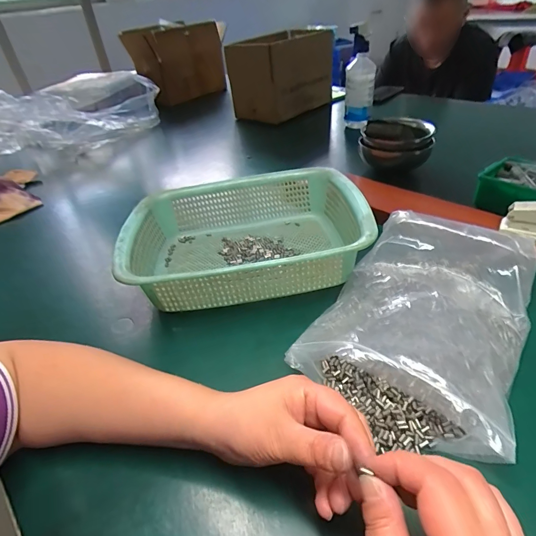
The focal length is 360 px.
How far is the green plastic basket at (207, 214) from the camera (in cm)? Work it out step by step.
Edges: (111, 268), (376, 223)
Actual size ≈ 35.5 cm
Size in pixels = √((376 − 111)² + (268 − 223)²) = 269 px
Depth = focal length × actual size / size in pixels = 360 × 35.5 / 269 = 47.5 cm
